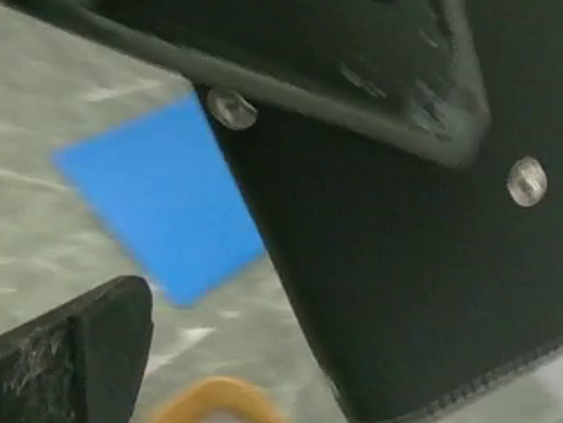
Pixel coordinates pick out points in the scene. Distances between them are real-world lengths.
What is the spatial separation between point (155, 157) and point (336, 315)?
54.4 centimetres

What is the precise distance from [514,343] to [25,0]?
0.114 meters

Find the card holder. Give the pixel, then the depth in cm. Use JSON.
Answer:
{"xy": [455, 278], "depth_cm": 15.3}

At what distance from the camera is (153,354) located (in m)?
0.583

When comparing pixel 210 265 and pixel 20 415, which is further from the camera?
pixel 210 265

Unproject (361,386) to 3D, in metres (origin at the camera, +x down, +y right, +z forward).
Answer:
(0.036, 0.017, 0.159)

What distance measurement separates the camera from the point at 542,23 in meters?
0.140

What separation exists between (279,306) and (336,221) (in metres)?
0.520

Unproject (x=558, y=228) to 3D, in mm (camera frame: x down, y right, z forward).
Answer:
(4, 57, 153)

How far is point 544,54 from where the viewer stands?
14.2 centimetres

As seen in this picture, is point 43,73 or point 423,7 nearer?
point 423,7

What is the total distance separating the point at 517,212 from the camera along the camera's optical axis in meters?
0.151

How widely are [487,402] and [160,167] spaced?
0.368 metres

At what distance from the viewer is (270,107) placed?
0.133 metres

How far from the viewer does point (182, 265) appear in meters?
0.633

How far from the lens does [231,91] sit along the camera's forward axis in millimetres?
116

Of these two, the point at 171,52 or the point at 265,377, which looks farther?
the point at 265,377

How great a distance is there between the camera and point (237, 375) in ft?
1.977
